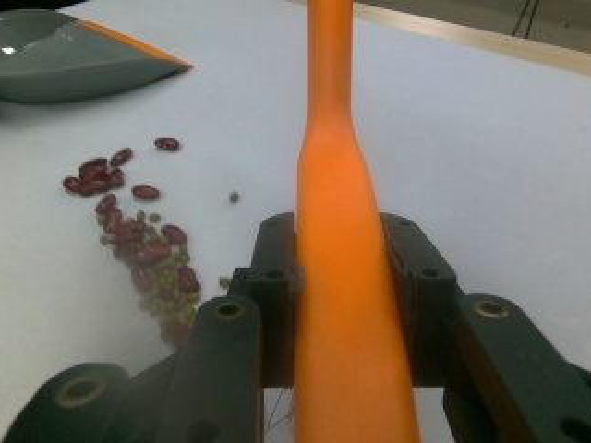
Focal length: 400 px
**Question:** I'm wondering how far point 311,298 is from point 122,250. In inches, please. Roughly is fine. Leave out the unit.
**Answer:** 6

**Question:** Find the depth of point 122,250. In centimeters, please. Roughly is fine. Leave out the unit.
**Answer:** 19

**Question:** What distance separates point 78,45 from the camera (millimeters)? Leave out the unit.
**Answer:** 373

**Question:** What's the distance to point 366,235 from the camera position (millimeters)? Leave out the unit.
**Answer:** 86

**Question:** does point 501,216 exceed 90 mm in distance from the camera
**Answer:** yes

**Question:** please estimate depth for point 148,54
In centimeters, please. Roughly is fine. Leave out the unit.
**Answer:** 35

